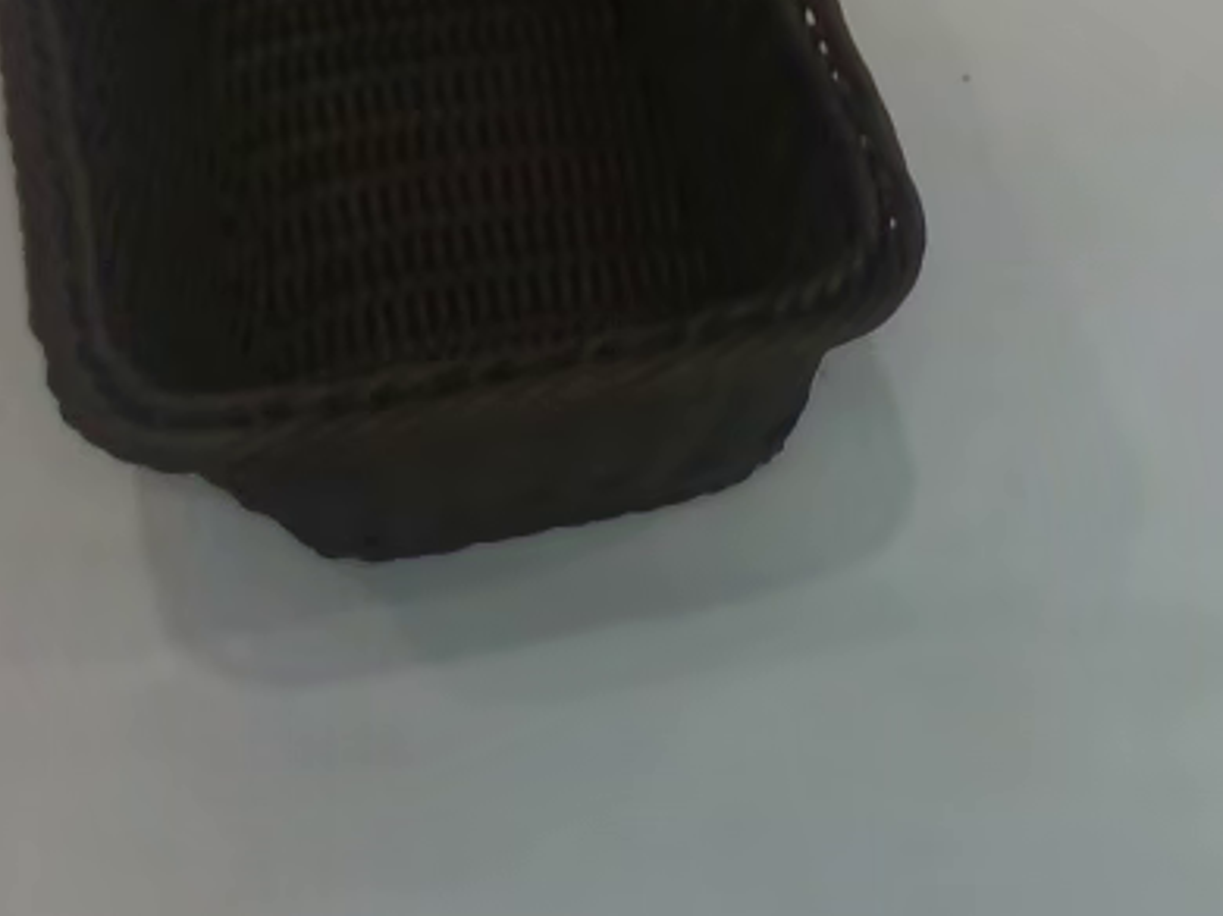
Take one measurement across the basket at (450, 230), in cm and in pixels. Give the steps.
Actual size ~ 19.8 cm
Edges: (26, 233), (923, 233)
Size in pixels = 923 - 26 = 897 px
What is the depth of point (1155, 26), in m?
0.635
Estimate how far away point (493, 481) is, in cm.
46.0
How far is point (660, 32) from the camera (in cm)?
57.6
